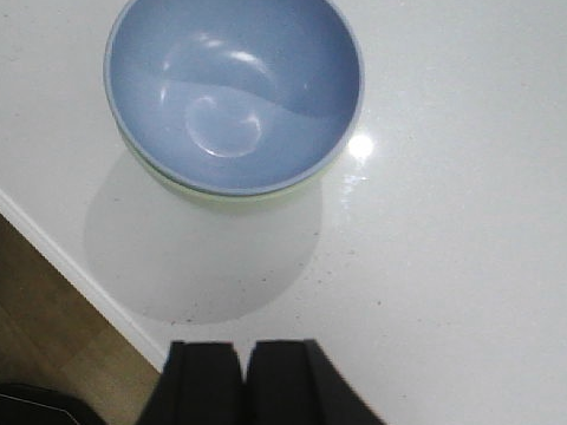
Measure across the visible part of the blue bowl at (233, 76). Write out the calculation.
Real size ≈ 13.7 cm
Edge pixels: (104, 77), (362, 77)
Size in the image = 362 - 104 = 258 px
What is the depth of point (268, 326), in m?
0.332
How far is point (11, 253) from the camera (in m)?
1.212
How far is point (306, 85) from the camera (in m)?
0.352
